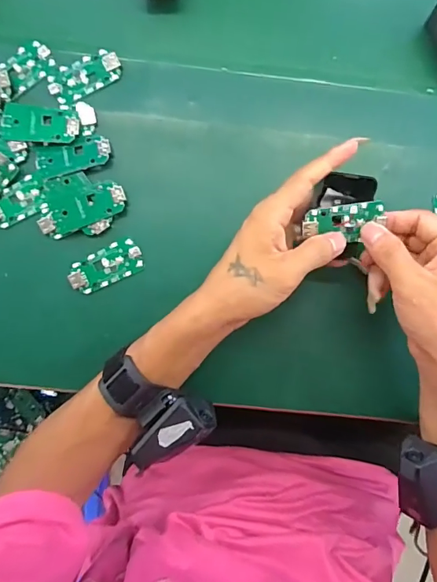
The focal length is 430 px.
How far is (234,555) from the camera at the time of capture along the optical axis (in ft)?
1.293

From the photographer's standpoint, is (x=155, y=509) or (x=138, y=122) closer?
(x=138, y=122)

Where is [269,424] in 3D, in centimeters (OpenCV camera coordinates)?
(5.8, 14.9, 48.5)

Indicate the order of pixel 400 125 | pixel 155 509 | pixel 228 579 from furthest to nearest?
1. pixel 155 509
2. pixel 400 125
3. pixel 228 579

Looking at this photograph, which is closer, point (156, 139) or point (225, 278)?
point (225, 278)

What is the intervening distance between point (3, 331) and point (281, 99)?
1.068ft

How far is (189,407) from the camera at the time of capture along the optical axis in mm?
316

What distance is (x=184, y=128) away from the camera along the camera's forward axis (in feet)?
1.255

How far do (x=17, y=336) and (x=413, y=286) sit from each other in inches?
13.06

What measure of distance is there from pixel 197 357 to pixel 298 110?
0.248m

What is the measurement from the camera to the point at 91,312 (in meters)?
0.391

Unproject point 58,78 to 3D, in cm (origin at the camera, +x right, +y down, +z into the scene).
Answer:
(-13.9, -18.7, 38.8)

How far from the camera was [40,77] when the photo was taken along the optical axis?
1.279ft

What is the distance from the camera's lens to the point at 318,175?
0.984 feet

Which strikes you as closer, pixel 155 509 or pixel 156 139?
pixel 156 139

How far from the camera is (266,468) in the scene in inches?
17.76

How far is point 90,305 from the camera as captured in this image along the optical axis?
1.283ft

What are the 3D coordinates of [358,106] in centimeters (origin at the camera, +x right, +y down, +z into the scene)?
(13.3, -17.6, 39.9)

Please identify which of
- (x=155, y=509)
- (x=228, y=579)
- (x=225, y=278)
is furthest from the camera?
(x=155, y=509)

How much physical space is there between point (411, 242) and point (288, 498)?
10.85 inches

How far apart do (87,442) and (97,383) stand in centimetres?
4.2

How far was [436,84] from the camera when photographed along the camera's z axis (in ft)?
1.281

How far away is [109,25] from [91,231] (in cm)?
34.0
